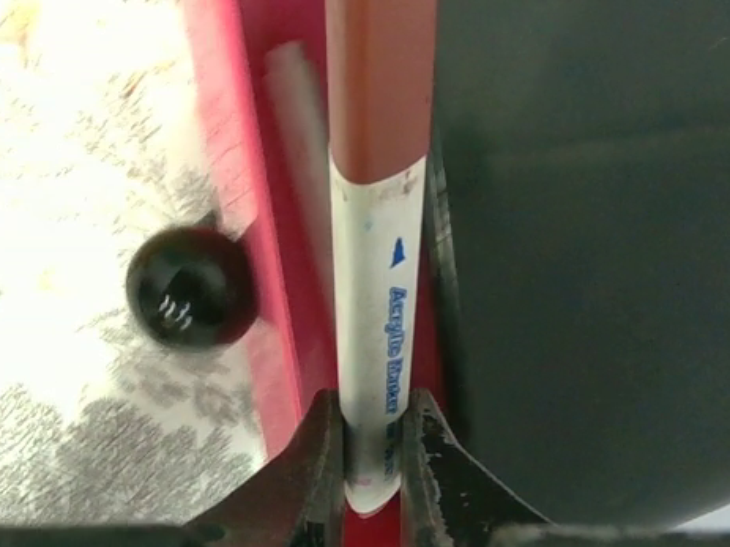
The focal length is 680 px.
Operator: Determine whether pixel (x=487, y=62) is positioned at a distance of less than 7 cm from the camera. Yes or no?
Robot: No.
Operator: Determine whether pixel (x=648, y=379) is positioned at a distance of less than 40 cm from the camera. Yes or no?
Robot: Yes.
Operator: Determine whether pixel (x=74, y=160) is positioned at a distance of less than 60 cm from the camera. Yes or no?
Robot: Yes.
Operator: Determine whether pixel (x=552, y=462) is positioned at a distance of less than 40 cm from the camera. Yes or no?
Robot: Yes.
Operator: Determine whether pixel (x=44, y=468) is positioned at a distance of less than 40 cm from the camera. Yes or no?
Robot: Yes.
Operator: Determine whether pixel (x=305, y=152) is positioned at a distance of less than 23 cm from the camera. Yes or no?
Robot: Yes.
